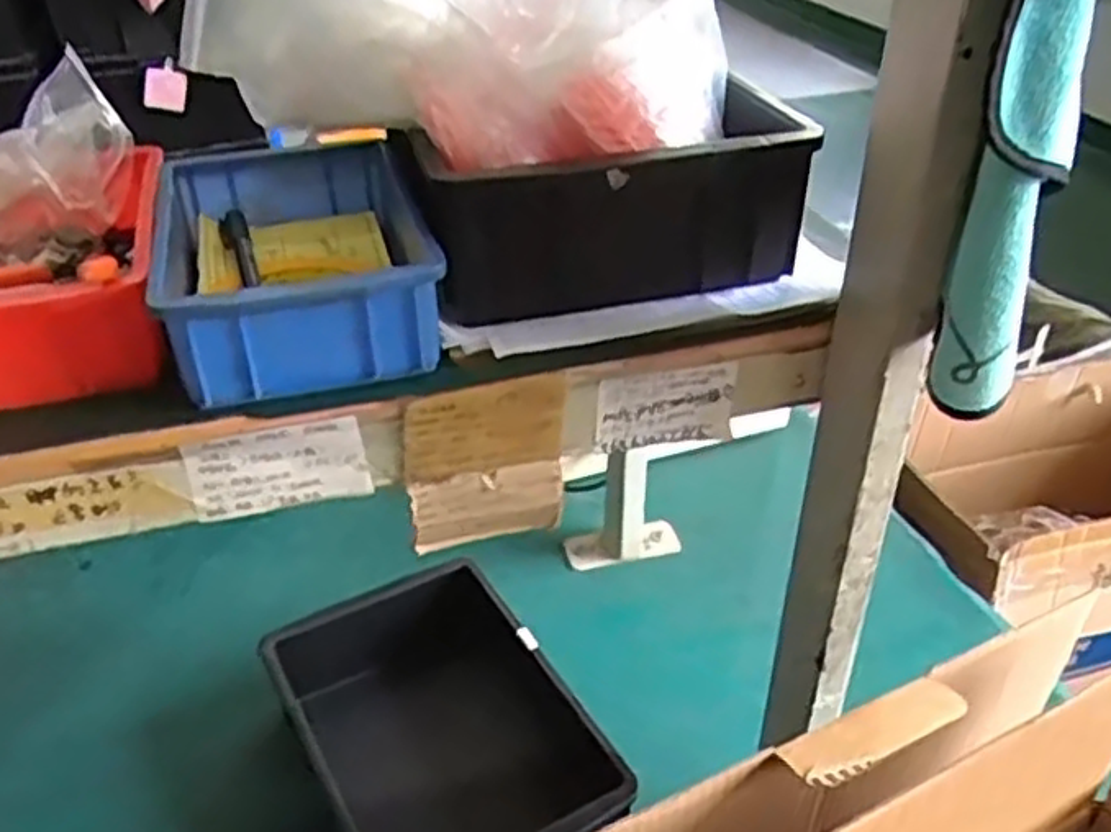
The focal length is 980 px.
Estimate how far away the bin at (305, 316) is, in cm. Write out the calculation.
Edges: (149, 273), (445, 273)
True size ≈ 15.6 cm
Size in pixels = 445 − 149 = 296 px
Depth = focal length × true size / size in pixels = 980 × 15.6 / 296 = 51.6 cm
